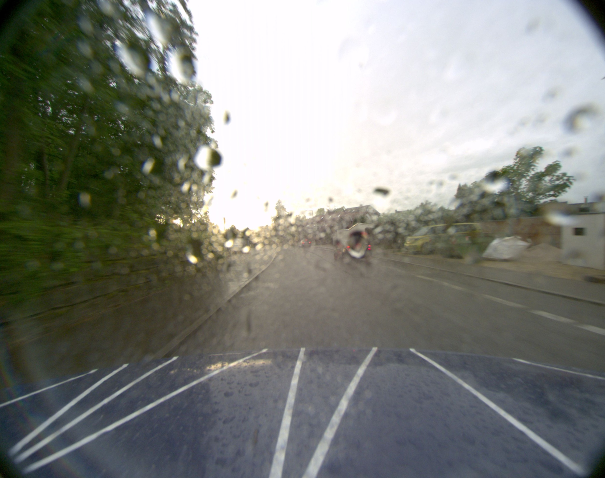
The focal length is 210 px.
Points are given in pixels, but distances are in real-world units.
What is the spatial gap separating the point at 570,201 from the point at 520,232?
30.9 meters

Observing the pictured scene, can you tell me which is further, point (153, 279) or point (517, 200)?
point (517, 200)

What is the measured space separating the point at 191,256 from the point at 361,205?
3016 inches

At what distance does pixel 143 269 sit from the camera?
6.20 m

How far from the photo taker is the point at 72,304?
13.6ft

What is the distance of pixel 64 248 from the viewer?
4.14m

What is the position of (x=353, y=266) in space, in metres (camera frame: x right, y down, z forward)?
(2.59, 1.33, 11.01)

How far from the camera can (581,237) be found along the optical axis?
23.8 ft

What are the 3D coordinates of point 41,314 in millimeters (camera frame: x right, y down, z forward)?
(-4549, 1259, 3680)

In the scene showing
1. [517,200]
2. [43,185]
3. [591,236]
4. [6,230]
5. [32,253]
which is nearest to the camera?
[32,253]

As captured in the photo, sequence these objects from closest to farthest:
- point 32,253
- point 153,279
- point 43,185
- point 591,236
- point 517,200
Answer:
point 32,253
point 153,279
point 591,236
point 43,185
point 517,200

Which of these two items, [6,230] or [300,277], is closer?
[6,230]

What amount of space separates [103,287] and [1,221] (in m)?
1.94

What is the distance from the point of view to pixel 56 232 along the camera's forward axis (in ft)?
13.7

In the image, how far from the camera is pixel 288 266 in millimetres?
13063

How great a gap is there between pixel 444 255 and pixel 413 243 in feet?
7.01

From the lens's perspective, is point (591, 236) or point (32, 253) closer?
point (32, 253)

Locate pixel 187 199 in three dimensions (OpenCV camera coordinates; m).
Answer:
(-17.12, -6.22, 31.30)

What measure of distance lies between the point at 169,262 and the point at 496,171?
28768mm

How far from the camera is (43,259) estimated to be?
3829mm

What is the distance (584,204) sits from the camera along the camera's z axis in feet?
86.7

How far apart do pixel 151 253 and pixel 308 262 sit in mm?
8753

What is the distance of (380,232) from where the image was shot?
25.7 metres
